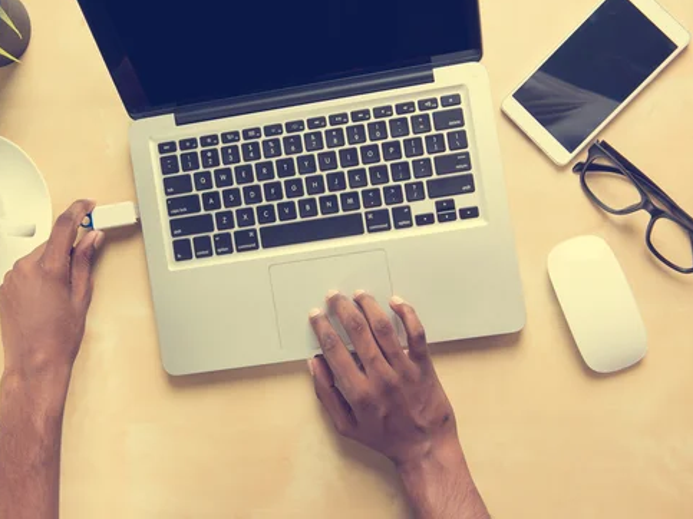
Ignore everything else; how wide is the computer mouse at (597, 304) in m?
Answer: 0.059 m.
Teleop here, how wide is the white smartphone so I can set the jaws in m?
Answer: 0.076 m.
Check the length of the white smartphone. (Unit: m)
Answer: 0.160 m.
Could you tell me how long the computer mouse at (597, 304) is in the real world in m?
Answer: 0.118 m.
